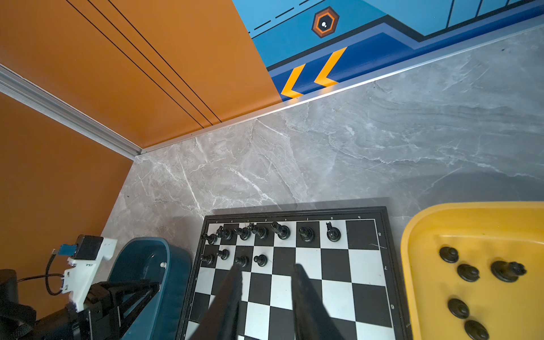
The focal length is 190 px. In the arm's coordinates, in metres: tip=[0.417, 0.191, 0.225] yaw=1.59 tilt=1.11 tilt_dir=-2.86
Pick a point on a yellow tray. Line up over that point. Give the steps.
Yellow tray: pixel (492, 231)
Going straight down, the gripper lands at: (335, 286)
Error right in the image ≈ 0.167 m
Error up in the image ≈ 0.042 m
Image right, in the arm's axes = (cos(yaw), sin(yaw)) = (cos(1.59), sin(1.59)) = (-0.019, 1.000)
Image up, in the arm's axes = (-sin(yaw), cos(yaw)) = (-1.000, -0.019)
Move = error right × image right + error up × image up = 0.167 × (-0.019, 1.000) + 0.042 × (-1.000, -0.019) = (-0.045, 0.166) m
Target = tip + move = (0.417, 0.191) + (-0.045, 0.166) = (0.372, 0.357) m
Length of the move = √((-0.045)² + 0.166²) = 0.172 m
Lined up already (within 0.02 m)? 0.172 ≥ 0.02, so no
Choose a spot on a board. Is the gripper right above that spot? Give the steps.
Board: pixel (350, 267)
Going straight down, the gripper lands at: (335, 286)
Error right in the image ≈ 0.022 m
Error up in the image ≈ 0.019 m
Image right, in the arm's axes = (cos(yaw), sin(yaw)) = (cos(1.59), sin(1.59)) = (-0.019, 1.000)
Image up, in the arm's axes = (-sin(yaw), cos(yaw)) = (-1.000, -0.019)
Move = error right × image right + error up × image up = 0.022 × (-0.019, 1.000) + 0.019 × (-1.000, -0.019) = (-0.019, 0.022) m
Target = tip + move = (0.417, 0.191) + (-0.019, 0.022) = (0.398, 0.213) m
Length of the move = √((-0.019)² + 0.022²) = 0.029 m
Lined up (within 0.02 m)? 0.029 ≥ 0.02, so no
